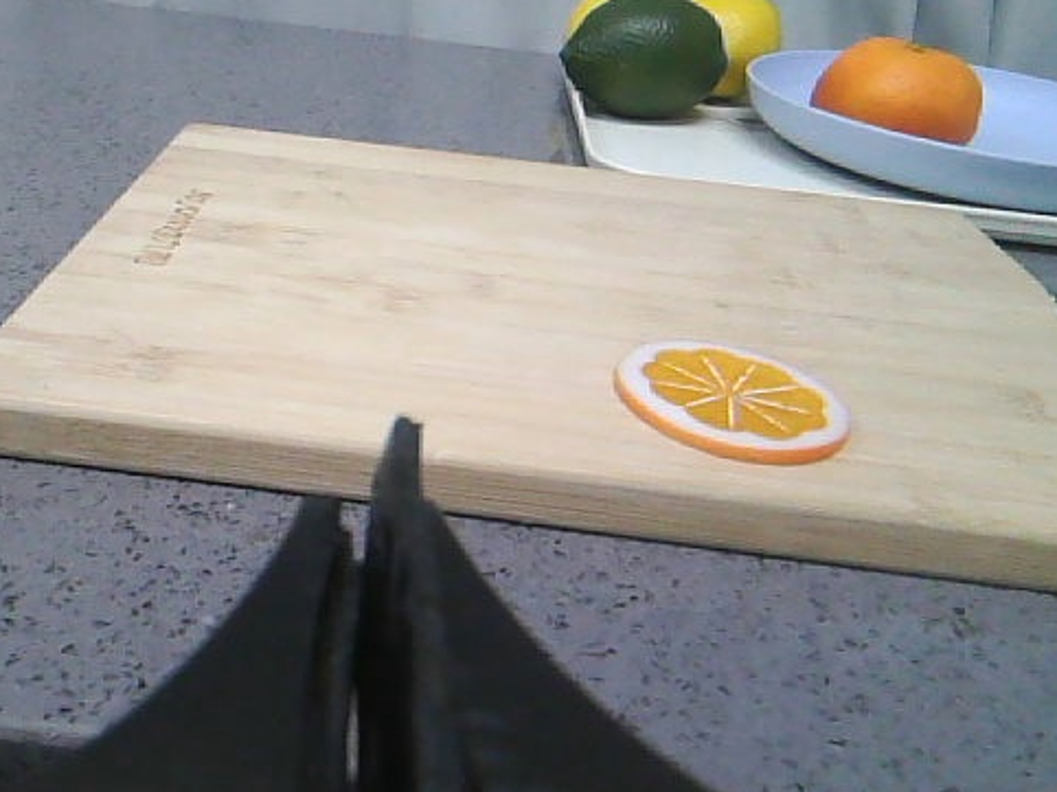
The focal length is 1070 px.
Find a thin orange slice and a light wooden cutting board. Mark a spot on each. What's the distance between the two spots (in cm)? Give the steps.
Thin orange slice: pixel (720, 400), depth ≈ 27.8 cm
Light wooden cutting board: pixel (281, 292), depth ≈ 32.2 cm
Offset across the image ≈ 12.1 cm
Depth offset = 32.2 - 27.8 = 4.4 cm
Total distance = √(offset across the image² + depth offset²) = √(12.1² + 4.4²) = 12.9 cm
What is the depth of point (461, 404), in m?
0.27
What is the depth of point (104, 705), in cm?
19.5
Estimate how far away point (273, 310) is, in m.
0.31
